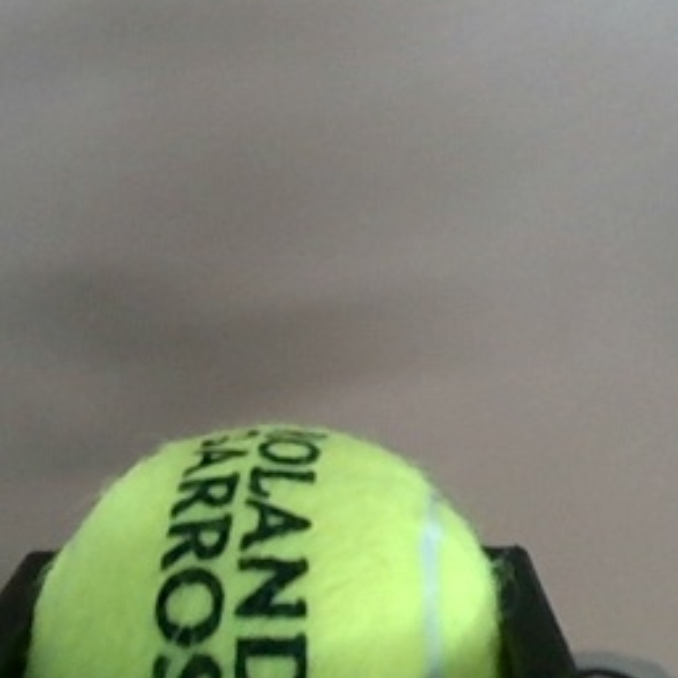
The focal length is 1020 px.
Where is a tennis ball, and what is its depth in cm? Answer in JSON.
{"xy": [265, 660], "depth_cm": 11.0}
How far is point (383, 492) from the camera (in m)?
0.130
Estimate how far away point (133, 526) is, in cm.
12.8
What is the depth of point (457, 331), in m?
0.304
